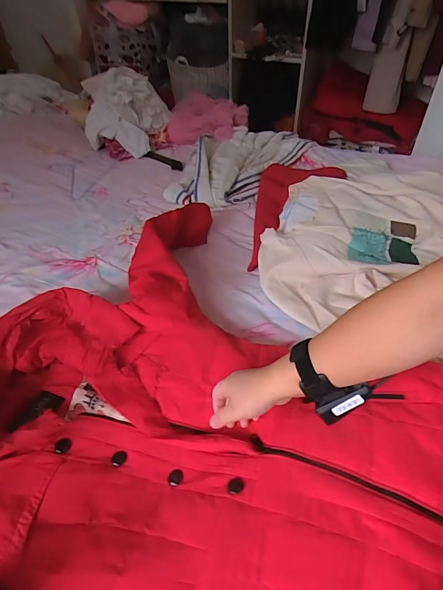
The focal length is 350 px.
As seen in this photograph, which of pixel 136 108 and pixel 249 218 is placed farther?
pixel 136 108

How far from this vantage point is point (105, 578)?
37.1cm

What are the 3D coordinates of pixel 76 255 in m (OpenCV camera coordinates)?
(-0.357, -0.098, 0.869)

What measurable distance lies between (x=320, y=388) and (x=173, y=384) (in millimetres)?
252

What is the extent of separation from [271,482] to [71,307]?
0.463 m

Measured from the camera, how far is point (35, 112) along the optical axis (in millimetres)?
1433

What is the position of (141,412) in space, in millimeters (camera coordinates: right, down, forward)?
(-119, 175, 528)

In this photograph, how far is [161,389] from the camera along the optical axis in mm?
562

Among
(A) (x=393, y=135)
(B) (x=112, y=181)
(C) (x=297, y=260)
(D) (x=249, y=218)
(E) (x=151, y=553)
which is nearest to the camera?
(E) (x=151, y=553)

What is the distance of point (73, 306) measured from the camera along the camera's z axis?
0.664 metres

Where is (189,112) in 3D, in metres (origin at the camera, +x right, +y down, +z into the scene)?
(-0.116, -0.657, 1.274)

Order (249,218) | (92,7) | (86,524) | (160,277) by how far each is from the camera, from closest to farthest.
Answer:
(86,524) → (160,277) → (249,218) → (92,7)

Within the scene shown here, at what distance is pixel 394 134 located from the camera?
2.085 meters

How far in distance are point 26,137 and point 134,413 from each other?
1.210 meters

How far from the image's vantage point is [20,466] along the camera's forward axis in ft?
1.571

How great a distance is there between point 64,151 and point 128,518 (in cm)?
120.0

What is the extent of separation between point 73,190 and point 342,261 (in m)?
0.835

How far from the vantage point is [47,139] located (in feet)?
4.237

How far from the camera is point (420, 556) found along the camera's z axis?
398mm

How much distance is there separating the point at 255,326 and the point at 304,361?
0.305 m

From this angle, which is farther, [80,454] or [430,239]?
[430,239]

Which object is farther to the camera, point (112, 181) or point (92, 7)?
point (92, 7)

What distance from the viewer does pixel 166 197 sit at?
1050mm
